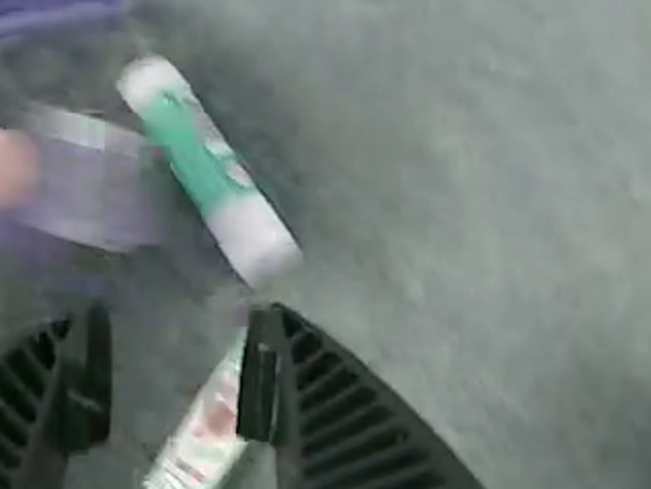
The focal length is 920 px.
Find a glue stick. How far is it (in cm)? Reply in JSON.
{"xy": [210, 169], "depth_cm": 29.9}
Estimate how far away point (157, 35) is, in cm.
35.1
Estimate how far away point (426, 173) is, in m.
0.307
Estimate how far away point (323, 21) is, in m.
0.342
